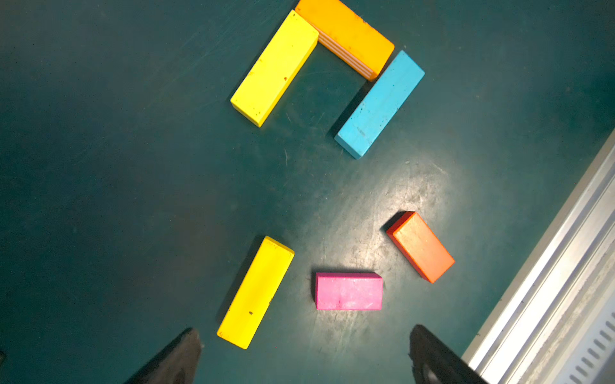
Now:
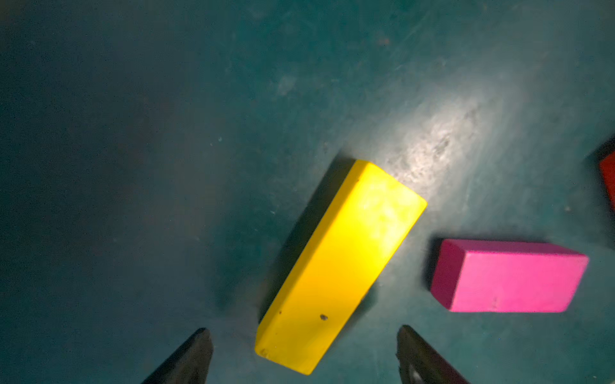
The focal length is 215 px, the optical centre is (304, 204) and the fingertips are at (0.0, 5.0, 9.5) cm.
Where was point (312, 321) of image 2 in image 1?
[245, 315]
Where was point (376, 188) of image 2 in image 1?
[270, 247]
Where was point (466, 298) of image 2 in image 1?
[322, 300]
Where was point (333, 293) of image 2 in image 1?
[255, 299]
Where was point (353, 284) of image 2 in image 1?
[264, 294]
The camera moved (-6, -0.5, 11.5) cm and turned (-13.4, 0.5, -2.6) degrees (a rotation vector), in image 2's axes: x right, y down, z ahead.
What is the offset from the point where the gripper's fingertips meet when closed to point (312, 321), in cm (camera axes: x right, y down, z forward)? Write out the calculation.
In image 1: (245, 315)
Lens distortion: small
Corrected for the turn = (245, 315) rotated by (13.4, -0.5, 2.6) degrees = (244, 255)
Shift in x = 244 - 312 = -68 px
Pixels from centre = 244 - 304 = -60 px
Depth = (focal length * move right - pixels from centre * move ahead) / shift = (215 * (-6) - (-60) * 11.5) / (-68) = (-1290 - (-690)) / (-68) = -600 / (-68) = 8.8 cm
Right of the camera ≈ 0.4 cm
Down from the camera ≈ 4.5 cm
From the fingertips = (right, down, depth) - fingertips = (0.4, 4.5, 8.8) - (0.0, 5.0, 9.5) = (0.4, -0.5, -0.7) cm
If I closed now, would that point be between the fingertips? yes
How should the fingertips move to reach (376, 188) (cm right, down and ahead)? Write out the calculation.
In image 1: (270, 247)
Lens distortion: small
Corrected for the turn = (270, 247) rotated by (13.4, -0.5, 2.6) degrees = (268, 195)
Shift in x = 268 - 376 = -108 px
Pixels from centre = 268 - 304 = -36 px
Depth = (focal length * move right - pixels from centre * move ahead) / shift = (215 * (-6) - (-36) * 11.5) / (-108) = (-1290 - (-414)) / (-108) = -876 / (-108) = 8.1 cm
Right of the camera = (x - centre x) * depth / focal length = (376 - 304) * 8.1 / 215 = 2.7 cm
Down from the camera = (y - centre y) * depth / focal length = (188 - 204) * 8.1 / 215 = -0.6 cm
From the fingertips = (right, down, depth) - fingertips = (2.7, -0.6, 8.1) - (0.0, 5.0, 9.5) = (2.7, -5.6, -1.4) cm
If I closed now, would that point be between the fingertips? no
